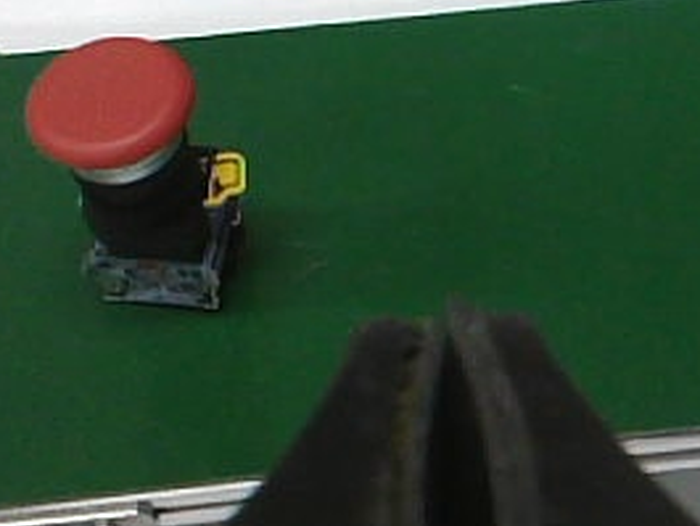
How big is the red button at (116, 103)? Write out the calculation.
Actual span ≈ 3.9 cm
Endpoints: (27, 103), (194, 103)
Span in the image = 194 − 27 = 167 px
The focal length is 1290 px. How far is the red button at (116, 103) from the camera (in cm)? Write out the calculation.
Depth = focal length × actual span ÷ span in the image = 1290 × 3.9 ÷ 167 = 30.1 cm
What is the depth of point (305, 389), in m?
0.331
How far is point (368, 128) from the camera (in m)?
0.382
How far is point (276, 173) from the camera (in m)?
0.373
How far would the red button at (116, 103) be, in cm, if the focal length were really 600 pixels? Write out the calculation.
Depth = focal length × actual span ÷ span in the image = 600 × 3.9 ÷ 167 = 14.0 cm
